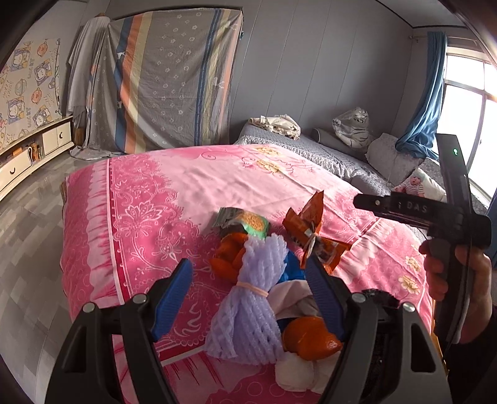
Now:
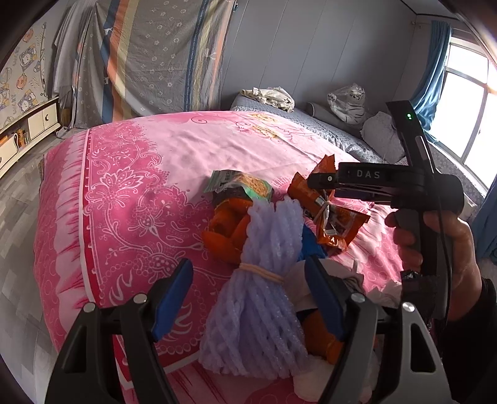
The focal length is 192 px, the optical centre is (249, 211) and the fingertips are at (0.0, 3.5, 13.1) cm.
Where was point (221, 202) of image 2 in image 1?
[226, 235]
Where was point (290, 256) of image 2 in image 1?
[272, 278]
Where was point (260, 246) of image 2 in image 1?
[250, 270]
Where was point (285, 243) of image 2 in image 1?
[269, 268]
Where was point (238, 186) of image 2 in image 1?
[238, 224]
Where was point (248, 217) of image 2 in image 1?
[244, 248]
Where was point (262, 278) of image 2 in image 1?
[251, 291]
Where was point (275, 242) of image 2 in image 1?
[261, 267]
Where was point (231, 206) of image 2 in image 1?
[233, 238]
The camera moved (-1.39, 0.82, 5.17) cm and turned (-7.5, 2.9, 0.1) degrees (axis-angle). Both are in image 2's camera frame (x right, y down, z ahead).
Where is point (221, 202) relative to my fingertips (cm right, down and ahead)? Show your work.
In image 1: (226, 235)
Lens distortion: small
With the camera's turn undone = (226, 235) rotated by (7.5, -2.9, -0.1) degrees = (216, 210)
Parallax in y = 210 − 202 = 8 px, too small to triangulate
Estimated depth ≈ 18.3 cm
Right of the camera = (x − centre x) × depth ÷ focal length = (221 − 249) × 18.3 ÷ 192 = -2.7 cm
Down from the camera = (y − centre y) × depth ÷ focal length = (202 − 211) × 18.3 ÷ 192 = -0.9 cm
From the fingertips = (right, down, depth) − fingertips = (-2.7, -0.9, 18.3) − (0.0, 3.5, 13.1) = (-2.7, -4.4, 5.2) cm
Between the fingers? no
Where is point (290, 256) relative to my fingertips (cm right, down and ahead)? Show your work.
In image 1: (272, 278)
Lens distortion: small
With the camera's turn undone = (272, 278) rotated by (7.5, -2.9, -0.1) degrees = (262, 251)
Parallax in x = 262 − 290 = -28 px
Pixels from centre = 262 − 249 = 13 px
Depth = (focal length × move right − pixels from centre × move ahead) ÷ parallax = (192 × (-1.39) − 13 × 5.17) ÷ (-28) = (-266.88 − 67.21) ÷ (-28) = -334.09 ÷ (-28) = 11.9 cm
Right of the camera ≈ 2.7 cm
Down from the camera ≈ 2.9 cm
From the fingertips = (right, down, depth) − fingertips = (2.7, 2.9, 11.9) − (0.0, 3.5, 13.1) = (2.7, -0.6, -1.2) cm
Between the fingers? maybe
